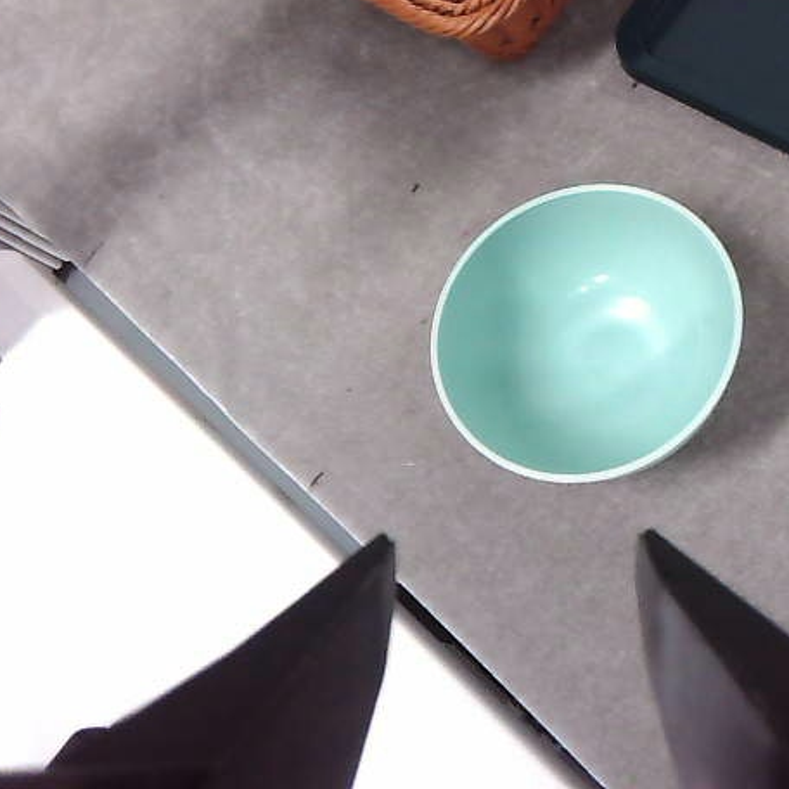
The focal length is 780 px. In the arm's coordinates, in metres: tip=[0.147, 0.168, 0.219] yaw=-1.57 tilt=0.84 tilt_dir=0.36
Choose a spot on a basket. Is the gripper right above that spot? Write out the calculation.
Basket: pixel (492, 2)
Going straight down, the gripper lands at: (704, 644)
Gap right in the image ≈ -0.060 m
Gap up in the image ≈ 0.269 m
Image right, in the arm's axes = (cos(yaw), sin(yaw)) = (cos(-1.57), sin(-1.57)) = (0.001, -1.000)
Image up, in the arm's axes = (-sin(yaw), cos(yaw)) = (1.000, 0.001)
Move = gap right × image right + gap up × image up = -0.060 × (0.001, -1.000) + 0.269 × (1.000, 0.001) = (0.269, 0.060) m
Target = tip + move = (0.147, 0.168) + (0.269, 0.060) = (0.416, 0.228) m
Distance to move = √(0.269² + 0.060²) = 0.276 m
Lined up (within 0.02 m)? 0.276 ≥ 0.02, so no
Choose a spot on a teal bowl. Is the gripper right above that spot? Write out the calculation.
Teal bowl: pixel (589, 322)
Going straight down, the gripper lands at: (704, 644)
Gap right in the image ≈ -0.036 m
Gap up in the image ≈ 0.134 m
Image right, in the arm's axes = (cos(yaw), sin(yaw)) = (cos(-1.57), sin(-1.57)) = (0.001, -1.000)
Image up, in the arm's axes = (-sin(yaw), cos(yaw)) = (1.000, 0.001)
Move = gap right × image right + gap up × image up = -0.036 × (0.001, -1.000) + 0.134 × (1.000, 0.001) = (0.134, 0.036) m
Target = tip + move = (0.147, 0.168) + (0.134, 0.036) = (0.281, 0.204) m
Distance to move = √(0.134² + 0.036²) = 0.139 m
Lined up (within 0.02 m)? 0.139 ≥ 0.02, so no
